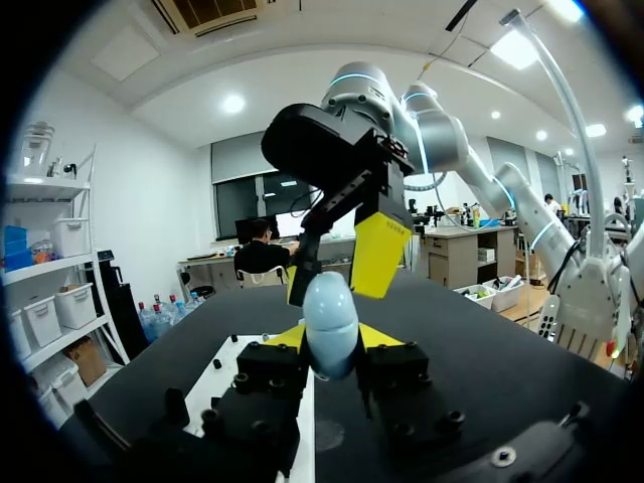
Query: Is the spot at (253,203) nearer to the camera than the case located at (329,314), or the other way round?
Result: The case located at (329,314) is closest.
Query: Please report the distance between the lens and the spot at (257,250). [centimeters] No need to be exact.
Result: 155 centimeters from the camera.
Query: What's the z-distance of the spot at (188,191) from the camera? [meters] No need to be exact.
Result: 2.55 meters, roughly.
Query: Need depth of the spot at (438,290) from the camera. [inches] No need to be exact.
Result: Close to 18 inches.
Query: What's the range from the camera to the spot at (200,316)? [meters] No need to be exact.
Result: Maybe 0.44 meters.
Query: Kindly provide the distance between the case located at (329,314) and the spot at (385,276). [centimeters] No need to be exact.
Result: Looks like 3 centimeters.
